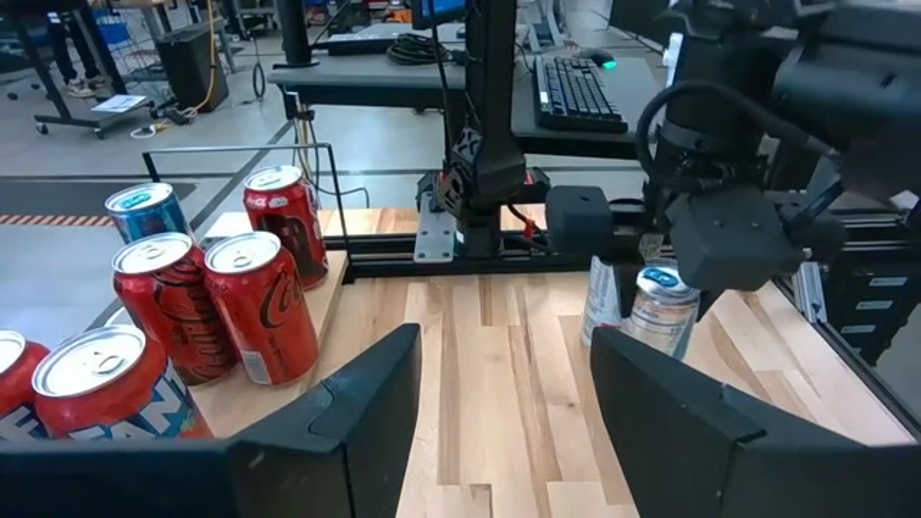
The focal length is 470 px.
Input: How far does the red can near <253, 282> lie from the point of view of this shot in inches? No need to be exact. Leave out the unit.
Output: 13
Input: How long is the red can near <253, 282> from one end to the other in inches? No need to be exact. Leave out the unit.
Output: 5
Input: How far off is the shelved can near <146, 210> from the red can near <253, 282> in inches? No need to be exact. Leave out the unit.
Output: 6
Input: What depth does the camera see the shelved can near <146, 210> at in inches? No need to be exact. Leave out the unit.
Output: 15
